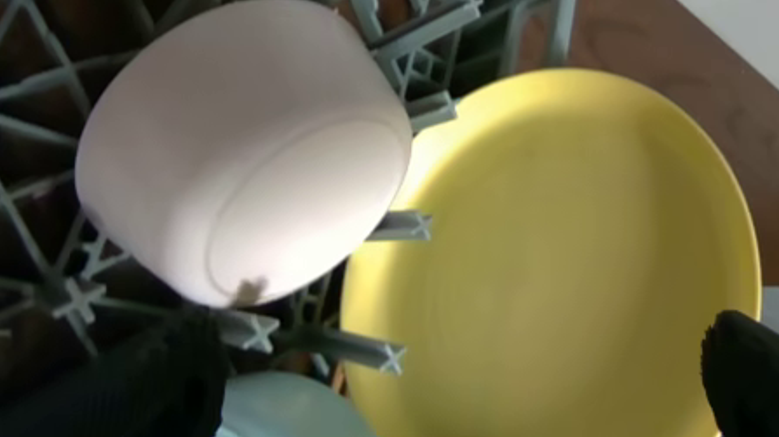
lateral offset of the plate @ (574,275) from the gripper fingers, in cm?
Right by 4.7 centimetres.
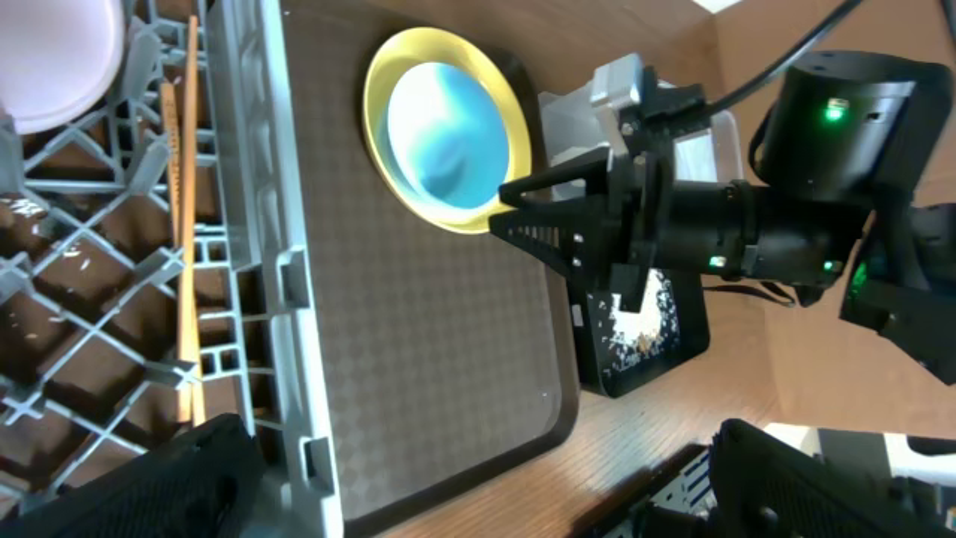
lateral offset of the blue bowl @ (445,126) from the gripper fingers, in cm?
Left by 3.3 centimetres.
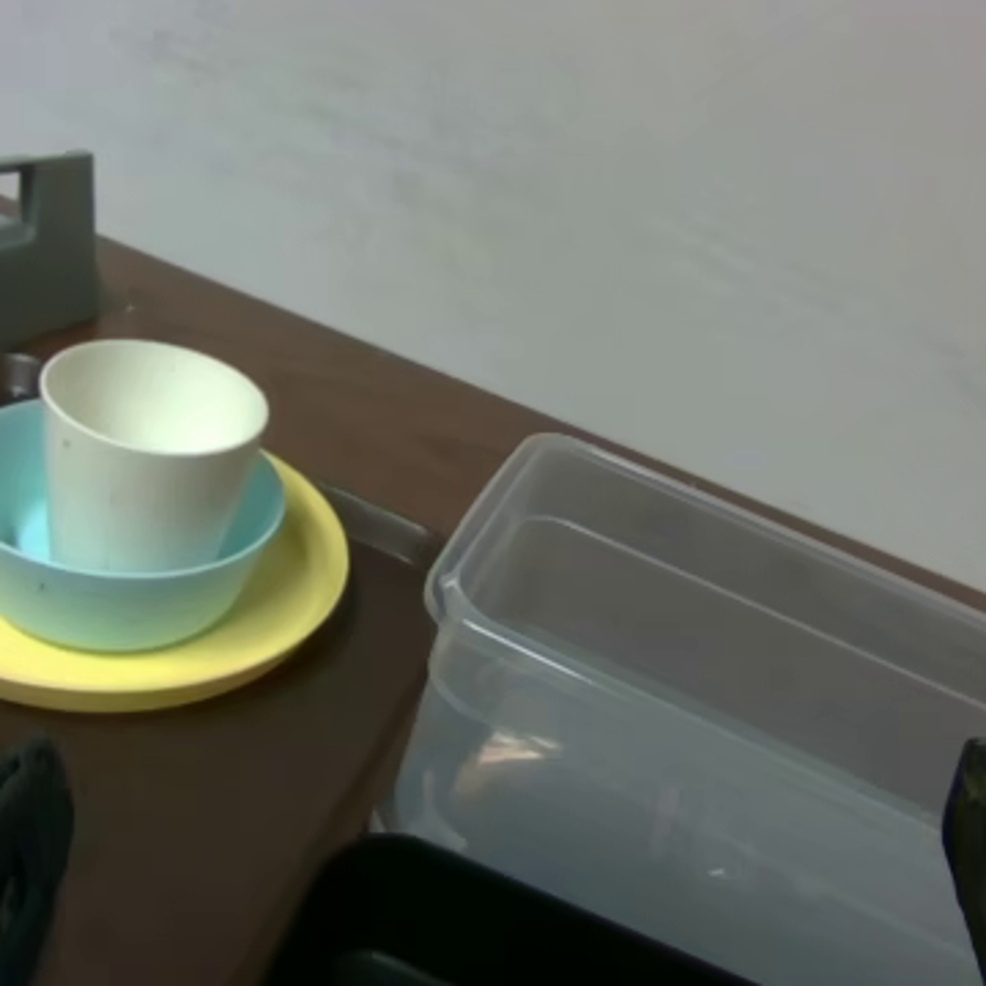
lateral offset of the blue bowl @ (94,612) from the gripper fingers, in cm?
Left by 13.4 centimetres.
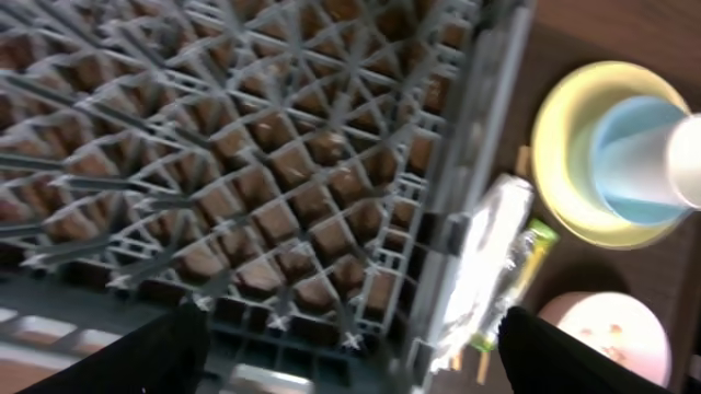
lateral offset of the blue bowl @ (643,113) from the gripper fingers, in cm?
Right by 27.0 centimetres.
